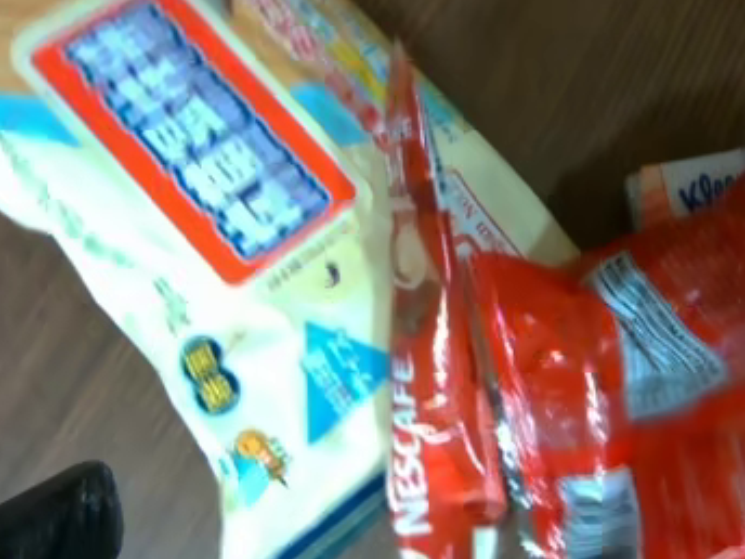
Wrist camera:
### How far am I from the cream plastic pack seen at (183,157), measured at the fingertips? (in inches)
~4.9 inches

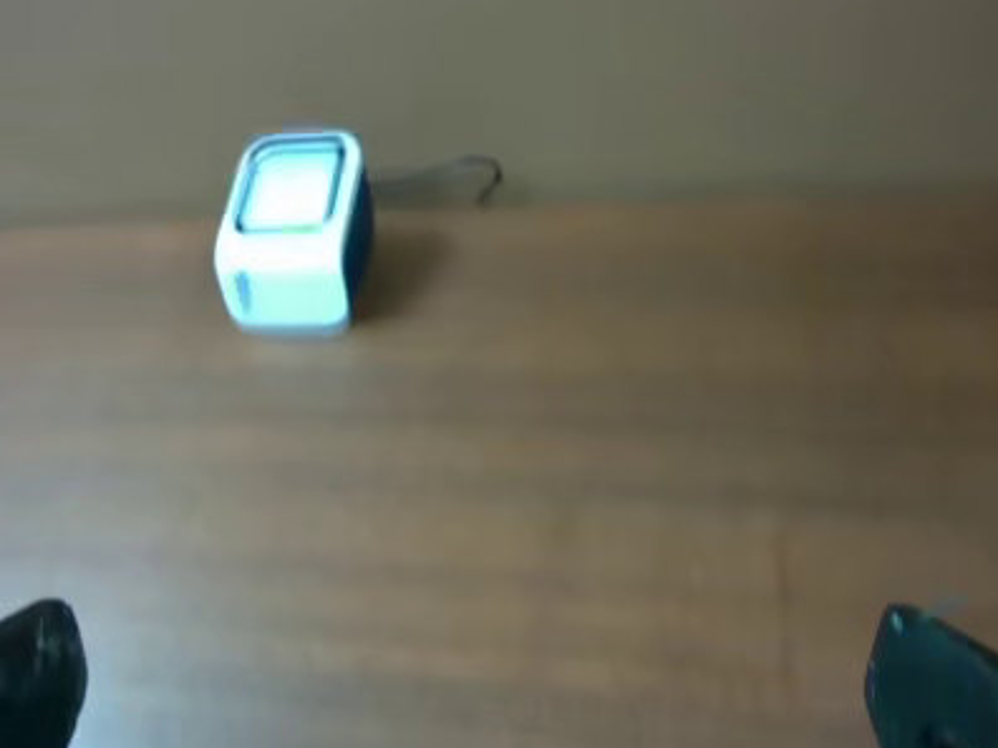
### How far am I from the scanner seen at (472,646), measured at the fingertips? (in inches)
~11.6 inches

